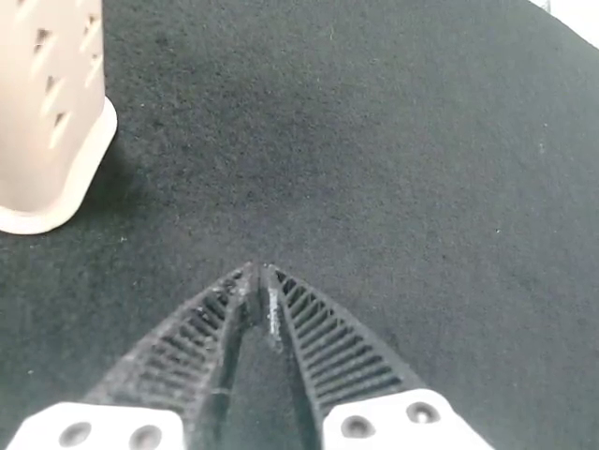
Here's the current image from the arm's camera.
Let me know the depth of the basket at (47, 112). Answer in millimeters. 149 mm
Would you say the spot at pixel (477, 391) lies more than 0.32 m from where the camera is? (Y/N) N
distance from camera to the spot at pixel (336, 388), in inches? 3.5 in
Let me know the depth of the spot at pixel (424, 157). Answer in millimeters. 284 mm
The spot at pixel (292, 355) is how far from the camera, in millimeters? 104 mm
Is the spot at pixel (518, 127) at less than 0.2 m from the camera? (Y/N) N
